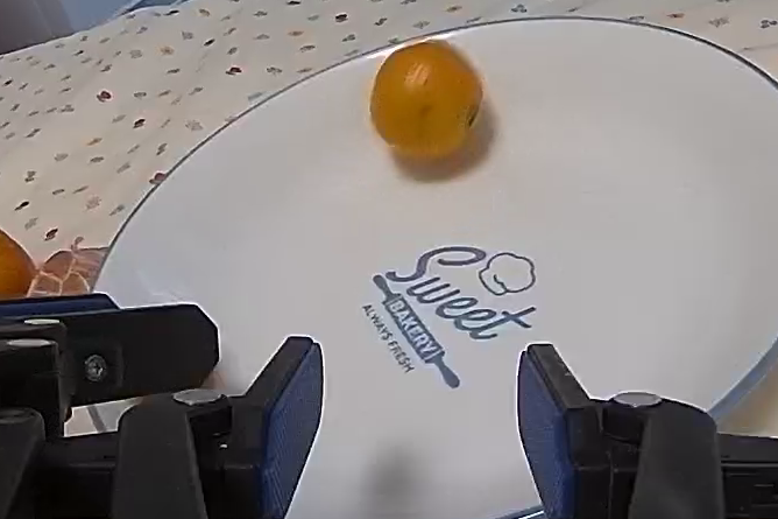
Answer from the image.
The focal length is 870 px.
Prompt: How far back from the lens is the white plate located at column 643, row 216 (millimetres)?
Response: 247 millimetres

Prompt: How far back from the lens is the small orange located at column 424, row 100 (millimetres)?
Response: 278 millimetres

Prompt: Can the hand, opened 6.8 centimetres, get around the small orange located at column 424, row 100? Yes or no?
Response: yes

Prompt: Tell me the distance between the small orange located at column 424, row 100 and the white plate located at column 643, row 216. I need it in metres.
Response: 0.079 metres

